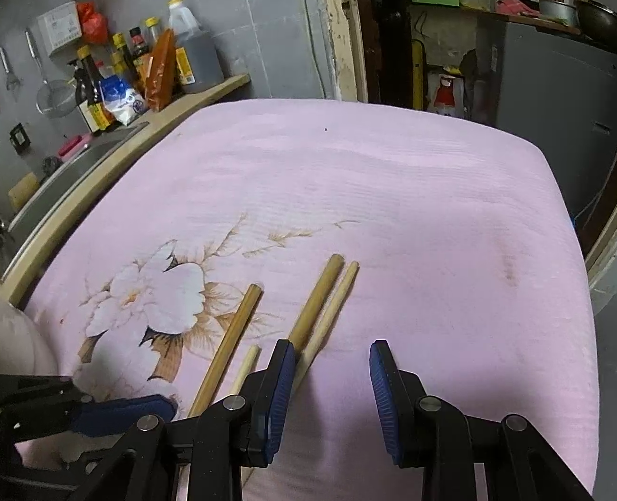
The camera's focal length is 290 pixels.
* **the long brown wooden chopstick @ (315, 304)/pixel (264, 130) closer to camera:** long brown wooden chopstick @ (315, 304)
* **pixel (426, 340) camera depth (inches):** 4.7
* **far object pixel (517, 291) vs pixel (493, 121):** pixel (493, 121)
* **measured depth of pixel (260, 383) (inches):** 3.5
